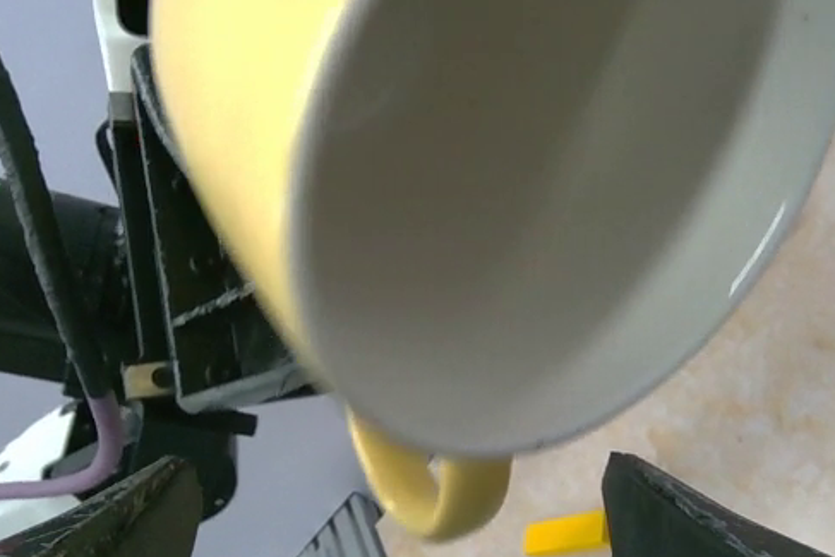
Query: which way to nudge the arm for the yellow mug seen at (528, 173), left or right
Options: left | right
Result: right
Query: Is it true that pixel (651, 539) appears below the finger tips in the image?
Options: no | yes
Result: yes
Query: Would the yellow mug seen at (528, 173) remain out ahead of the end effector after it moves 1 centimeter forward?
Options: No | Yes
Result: Yes
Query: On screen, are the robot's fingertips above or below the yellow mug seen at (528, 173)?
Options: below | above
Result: below
